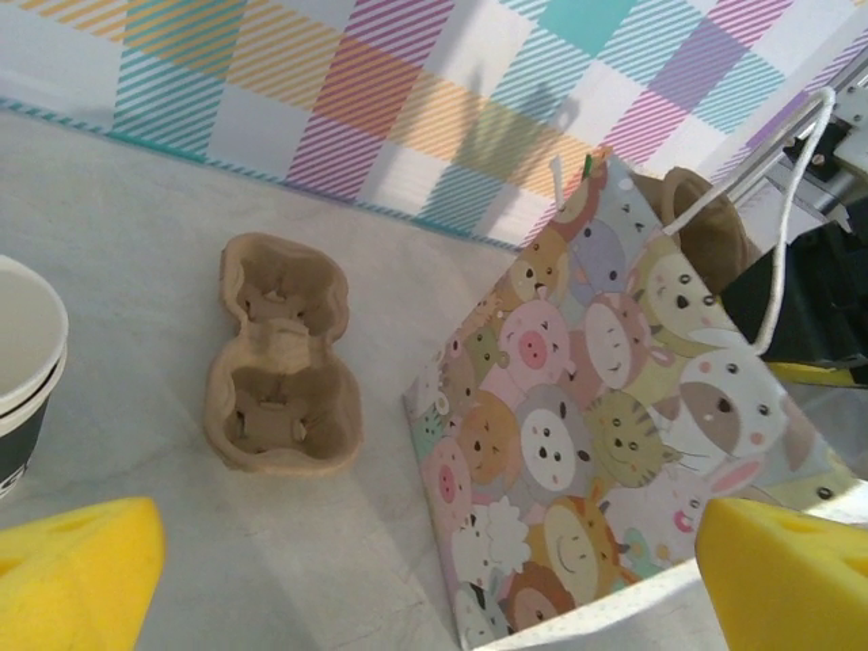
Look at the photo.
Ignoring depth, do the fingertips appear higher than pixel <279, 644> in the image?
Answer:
yes
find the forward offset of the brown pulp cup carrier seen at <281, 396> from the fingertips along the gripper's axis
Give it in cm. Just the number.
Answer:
26.9
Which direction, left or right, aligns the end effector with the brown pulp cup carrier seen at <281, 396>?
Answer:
left
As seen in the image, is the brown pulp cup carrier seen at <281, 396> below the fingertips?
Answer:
no
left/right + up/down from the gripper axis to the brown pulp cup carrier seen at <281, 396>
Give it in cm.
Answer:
left 10.9 / down 15.0
